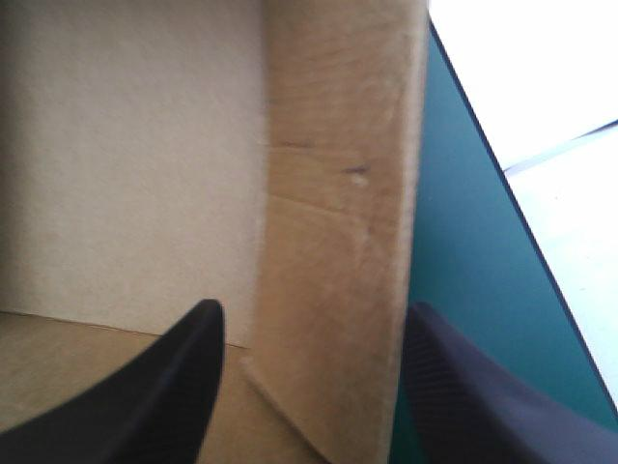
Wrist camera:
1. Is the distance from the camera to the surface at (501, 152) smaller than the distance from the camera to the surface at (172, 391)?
No.
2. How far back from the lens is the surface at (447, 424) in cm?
Around 9.0cm.
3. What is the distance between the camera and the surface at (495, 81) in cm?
Around 23.2cm.
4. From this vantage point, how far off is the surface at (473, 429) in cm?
Around 7.7cm.
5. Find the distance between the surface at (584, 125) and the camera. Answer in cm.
Around 22.6cm.
